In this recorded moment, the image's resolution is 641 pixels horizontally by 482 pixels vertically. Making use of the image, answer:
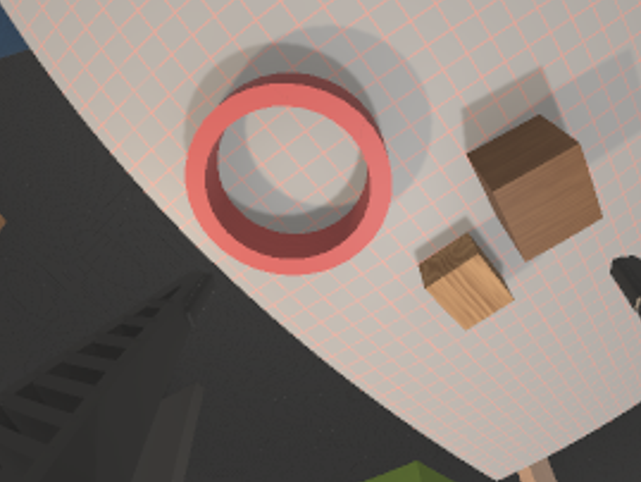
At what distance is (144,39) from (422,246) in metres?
0.181

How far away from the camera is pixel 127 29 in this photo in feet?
0.605

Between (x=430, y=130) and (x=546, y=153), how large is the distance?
59 millimetres

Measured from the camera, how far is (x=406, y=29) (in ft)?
0.591

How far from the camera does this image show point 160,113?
206 mm

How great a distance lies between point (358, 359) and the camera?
0.290 meters

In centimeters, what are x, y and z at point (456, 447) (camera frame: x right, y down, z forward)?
(11.1, 18.7, 35.4)

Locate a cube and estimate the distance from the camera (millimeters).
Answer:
[537,184], 171 millimeters

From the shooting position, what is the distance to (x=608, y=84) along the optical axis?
185 mm

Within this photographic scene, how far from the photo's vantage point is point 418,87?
0.637ft

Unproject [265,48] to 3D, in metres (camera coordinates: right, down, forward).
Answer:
(-0.027, -0.086, 0.188)

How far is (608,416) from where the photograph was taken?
1.136ft

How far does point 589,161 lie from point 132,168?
0.819 feet

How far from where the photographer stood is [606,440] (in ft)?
5.966
